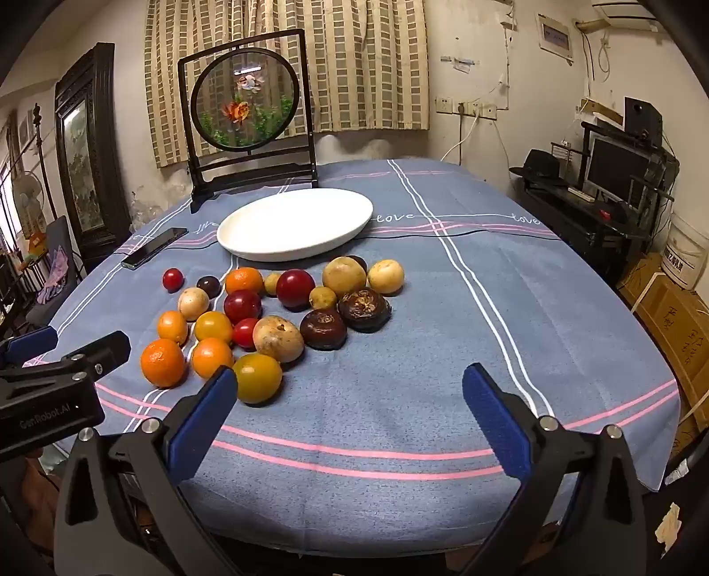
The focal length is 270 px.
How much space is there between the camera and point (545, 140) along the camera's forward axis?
1.080m

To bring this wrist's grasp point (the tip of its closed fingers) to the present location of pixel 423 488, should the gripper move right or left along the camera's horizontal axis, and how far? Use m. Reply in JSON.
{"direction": "right", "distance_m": 0.041}

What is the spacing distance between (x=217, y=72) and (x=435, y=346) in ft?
2.587

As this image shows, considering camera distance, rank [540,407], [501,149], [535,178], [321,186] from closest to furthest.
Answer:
[540,407] → [321,186] → [535,178] → [501,149]

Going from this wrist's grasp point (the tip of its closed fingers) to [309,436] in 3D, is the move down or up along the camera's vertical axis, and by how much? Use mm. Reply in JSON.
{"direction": "down", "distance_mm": 60}

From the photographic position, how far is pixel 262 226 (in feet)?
1.509

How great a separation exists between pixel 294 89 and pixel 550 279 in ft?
2.259

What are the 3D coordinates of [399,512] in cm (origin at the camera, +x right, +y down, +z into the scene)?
(2.7, 12.5, 11.3)

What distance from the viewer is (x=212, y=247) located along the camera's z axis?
425mm

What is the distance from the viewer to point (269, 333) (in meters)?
0.209

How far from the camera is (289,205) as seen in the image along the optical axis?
0.508 m

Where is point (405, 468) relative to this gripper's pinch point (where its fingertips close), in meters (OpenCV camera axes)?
(0.032, 0.071, 0.007)

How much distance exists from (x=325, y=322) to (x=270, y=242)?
8.82 inches

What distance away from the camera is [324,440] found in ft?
0.512

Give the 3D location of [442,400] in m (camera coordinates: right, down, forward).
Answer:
(0.066, 0.080, 0.178)

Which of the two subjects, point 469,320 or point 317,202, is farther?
point 317,202

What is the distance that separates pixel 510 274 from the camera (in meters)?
0.299

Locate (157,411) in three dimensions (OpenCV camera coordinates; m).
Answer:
(-0.157, 0.099, 0.163)

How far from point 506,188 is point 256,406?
5.221ft

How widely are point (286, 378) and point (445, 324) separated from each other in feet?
0.496

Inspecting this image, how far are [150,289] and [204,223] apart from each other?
227mm

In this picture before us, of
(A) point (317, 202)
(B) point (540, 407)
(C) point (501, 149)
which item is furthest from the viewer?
(C) point (501, 149)

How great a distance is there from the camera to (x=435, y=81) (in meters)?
0.995

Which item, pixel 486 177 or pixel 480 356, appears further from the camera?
pixel 486 177

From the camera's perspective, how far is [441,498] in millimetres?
116

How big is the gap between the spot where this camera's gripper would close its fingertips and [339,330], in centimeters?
10.2

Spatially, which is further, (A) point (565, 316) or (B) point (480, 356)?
(A) point (565, 316)
